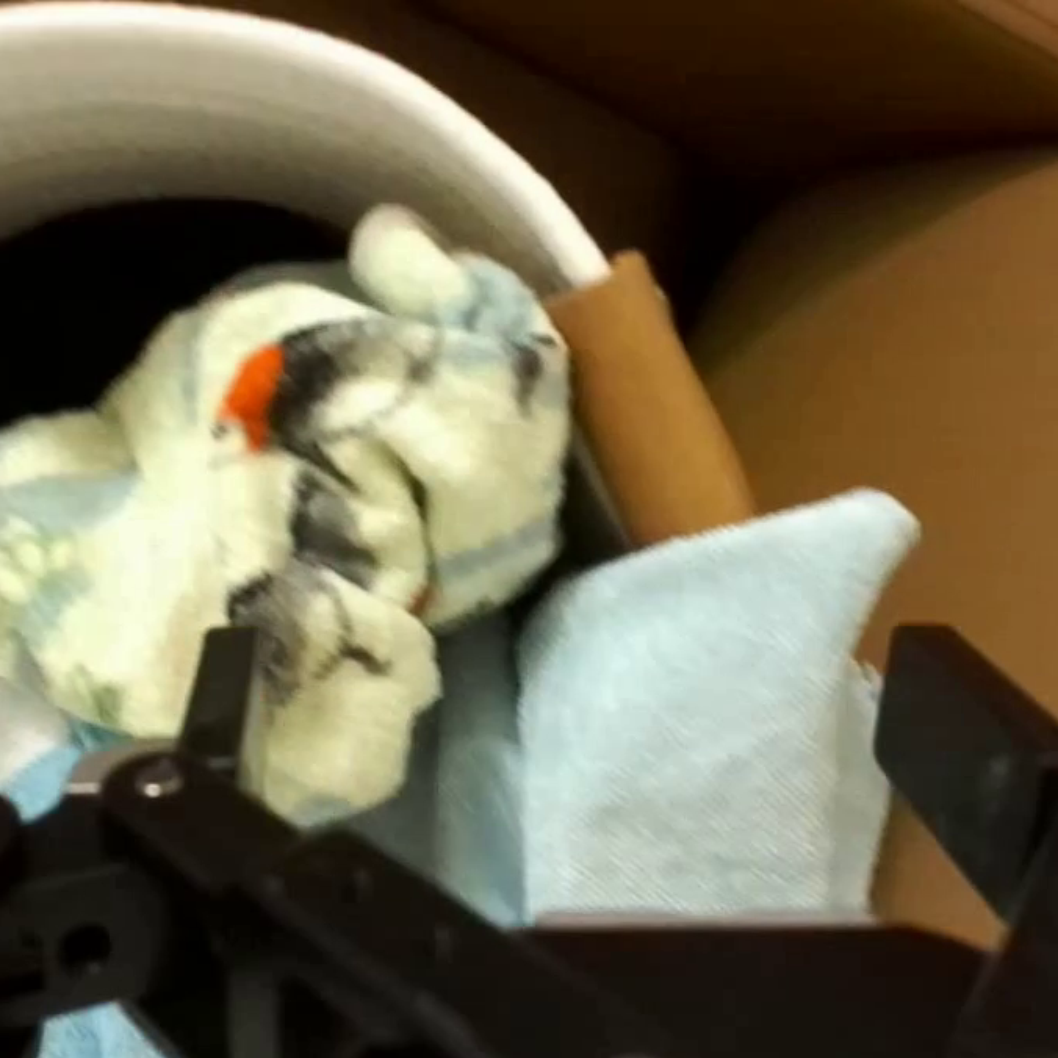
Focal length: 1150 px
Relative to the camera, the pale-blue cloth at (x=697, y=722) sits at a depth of 26.2 cm.
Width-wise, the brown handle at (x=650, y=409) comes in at 2.9 cm.
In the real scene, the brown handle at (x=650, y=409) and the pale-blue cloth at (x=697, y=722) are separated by 7.2 cm, point to point.
